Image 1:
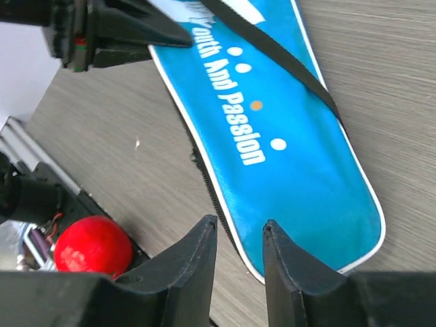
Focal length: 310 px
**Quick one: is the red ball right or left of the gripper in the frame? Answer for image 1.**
left

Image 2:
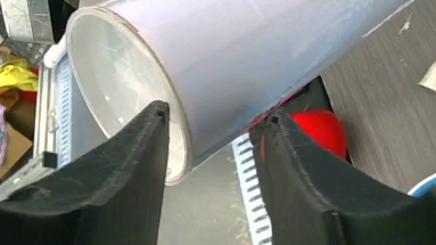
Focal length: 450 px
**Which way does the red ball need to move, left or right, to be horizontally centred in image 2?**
left

